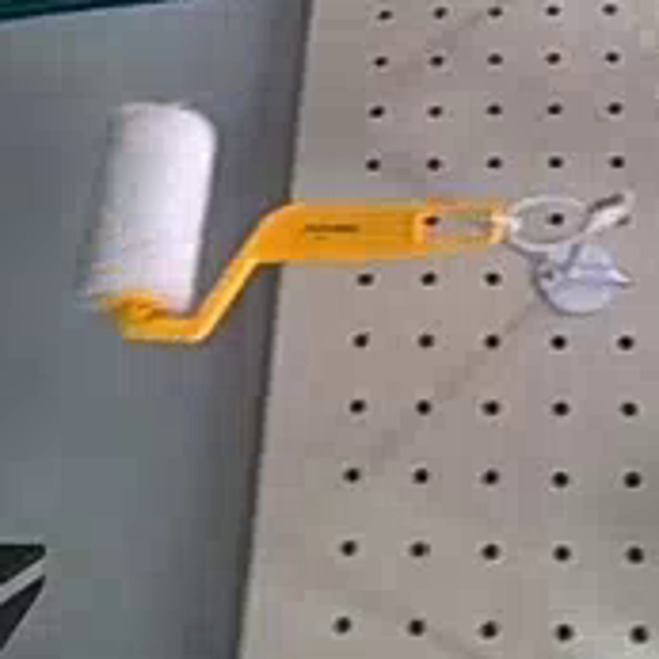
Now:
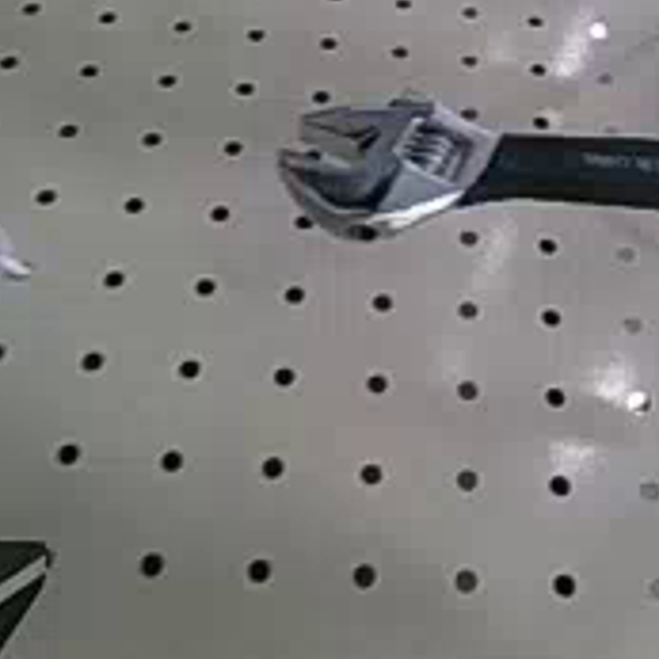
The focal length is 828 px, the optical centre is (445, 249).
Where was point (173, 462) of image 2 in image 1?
out of view
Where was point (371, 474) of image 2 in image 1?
out of view
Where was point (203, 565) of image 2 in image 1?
out of view
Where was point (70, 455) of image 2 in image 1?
out of view
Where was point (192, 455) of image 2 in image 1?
out of view
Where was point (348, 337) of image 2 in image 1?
out of view
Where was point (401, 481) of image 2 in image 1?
out of view
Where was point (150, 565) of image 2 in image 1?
out of view
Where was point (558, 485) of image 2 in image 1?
out of view
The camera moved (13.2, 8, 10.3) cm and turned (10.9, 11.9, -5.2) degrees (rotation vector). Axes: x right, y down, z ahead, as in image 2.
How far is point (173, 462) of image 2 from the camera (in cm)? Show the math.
Same point in image 1: out of view, so can't triangulate
Estimated depth: about 24.0 cm
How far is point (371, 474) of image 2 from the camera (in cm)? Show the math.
Same point in image 1: out of view, so can't triangulate
Estimated depth: about 24.6 cm
